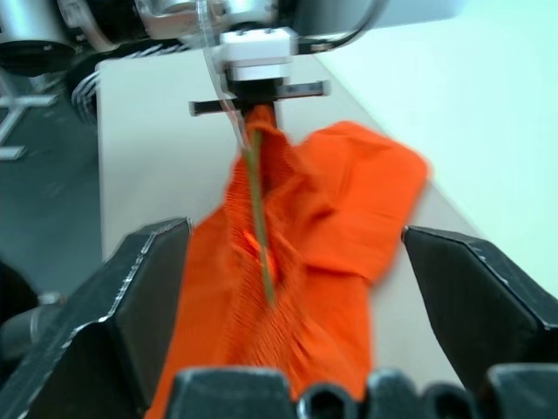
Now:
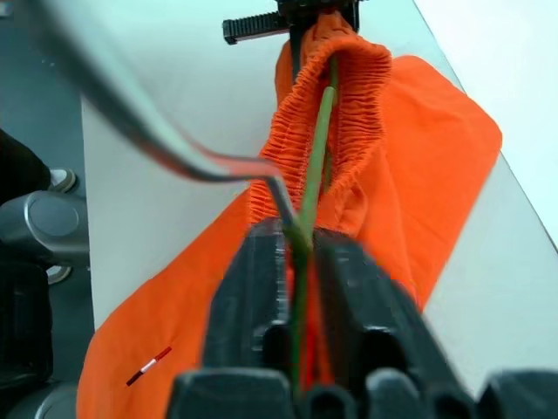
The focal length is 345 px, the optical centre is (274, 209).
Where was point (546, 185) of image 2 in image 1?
[526, 243]
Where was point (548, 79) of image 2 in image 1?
[505, 162]
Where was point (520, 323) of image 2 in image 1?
hidden
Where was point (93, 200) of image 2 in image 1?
hidden
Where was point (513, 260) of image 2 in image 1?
hidden
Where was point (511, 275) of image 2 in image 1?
hidden
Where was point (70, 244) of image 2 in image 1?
hidden
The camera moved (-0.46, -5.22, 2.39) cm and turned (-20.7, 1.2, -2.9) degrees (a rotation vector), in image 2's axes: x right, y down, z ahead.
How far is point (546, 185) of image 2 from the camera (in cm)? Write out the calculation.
Same point in image 1: (526, 243)
Lens distortion: small
Corrected for the turn = (526, 243) rotated by (20.7, -1.2, 2.9) degrees = (522, 130)
Parallax in y = 130 - 185 = -55 px
Pixels from centre = 130 - 209 = -79 px
Depth = (focal length × move down - pixels from centre × move ahead) / parallax = (345 × (-5.22) - (-79) × 2.39) / (-55) = (-1800.9 - (-188.81)) / (-55) = -1612.09 / (-55) = 29.3 cm
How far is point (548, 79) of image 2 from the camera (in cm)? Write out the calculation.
Same point in image 1: (505, 162)
Lens distortion: too large to triangulate
Depth ≈ 35.1 cm
